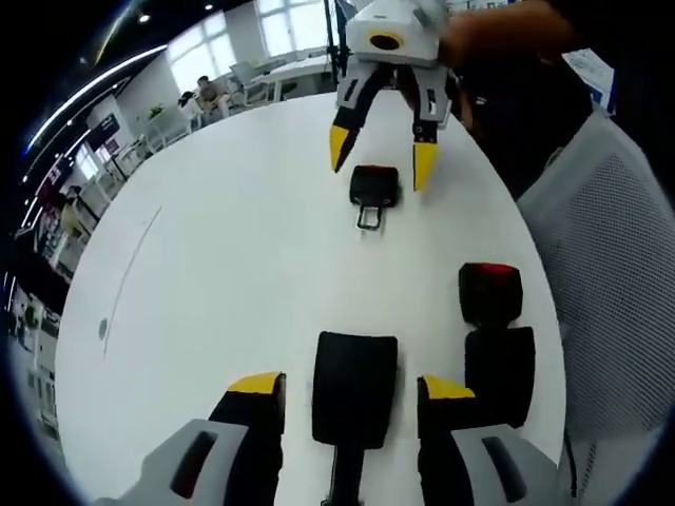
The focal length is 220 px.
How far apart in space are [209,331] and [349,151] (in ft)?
0.760

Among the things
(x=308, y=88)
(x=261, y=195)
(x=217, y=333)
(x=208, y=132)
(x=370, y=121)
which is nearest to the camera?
(x=217, y=333)

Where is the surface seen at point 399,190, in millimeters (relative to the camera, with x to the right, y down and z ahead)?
(57, -88, 238)

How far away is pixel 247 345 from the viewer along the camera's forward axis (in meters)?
0.168

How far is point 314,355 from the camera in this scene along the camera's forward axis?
16.1cm

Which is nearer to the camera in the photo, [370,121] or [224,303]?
[224,303]

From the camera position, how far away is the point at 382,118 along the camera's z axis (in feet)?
1.127

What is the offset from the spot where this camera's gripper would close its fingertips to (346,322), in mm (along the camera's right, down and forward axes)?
(-5, -17, 56)

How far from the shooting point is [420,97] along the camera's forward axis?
157 millimetres

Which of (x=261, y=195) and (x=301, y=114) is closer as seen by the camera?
(x=261, y=195)

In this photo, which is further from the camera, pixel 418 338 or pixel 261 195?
pixel 261 195

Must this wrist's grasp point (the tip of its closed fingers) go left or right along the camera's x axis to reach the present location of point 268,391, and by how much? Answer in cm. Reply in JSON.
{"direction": "left", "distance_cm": 3.9}

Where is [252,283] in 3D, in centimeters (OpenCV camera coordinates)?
(-8.9, 1.4, 19.7)

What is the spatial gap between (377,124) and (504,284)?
1.073 ft

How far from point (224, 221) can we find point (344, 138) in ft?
0.564

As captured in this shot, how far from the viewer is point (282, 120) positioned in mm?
392

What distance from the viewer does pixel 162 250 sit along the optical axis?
23.7 centimetres

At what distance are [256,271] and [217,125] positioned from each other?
1.933 feet

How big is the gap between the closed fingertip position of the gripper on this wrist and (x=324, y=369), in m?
0.022

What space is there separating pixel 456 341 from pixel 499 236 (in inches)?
4.90

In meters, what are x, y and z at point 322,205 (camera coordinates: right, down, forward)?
(-0.028, -0.069, 0.236)

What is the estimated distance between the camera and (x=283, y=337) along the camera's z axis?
0.169m

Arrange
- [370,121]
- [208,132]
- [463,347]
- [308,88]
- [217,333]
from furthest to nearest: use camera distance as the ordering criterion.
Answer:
[308,88] → [208,132] → [370,121] → [217,333] → [463,347]

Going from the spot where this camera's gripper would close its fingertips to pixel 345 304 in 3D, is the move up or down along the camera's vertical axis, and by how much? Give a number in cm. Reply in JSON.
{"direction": "up", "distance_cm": 3.0}

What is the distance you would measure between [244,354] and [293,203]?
6.57 inches

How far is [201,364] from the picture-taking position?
160 millimetres

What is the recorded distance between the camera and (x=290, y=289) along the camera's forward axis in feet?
0.624
